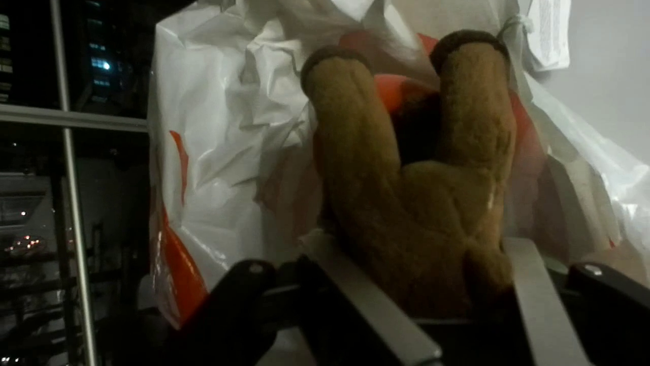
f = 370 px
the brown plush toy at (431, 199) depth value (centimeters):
10
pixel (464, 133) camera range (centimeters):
11
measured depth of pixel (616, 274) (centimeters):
12
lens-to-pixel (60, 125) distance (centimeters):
133
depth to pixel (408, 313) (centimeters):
11
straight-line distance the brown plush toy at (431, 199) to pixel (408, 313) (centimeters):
3
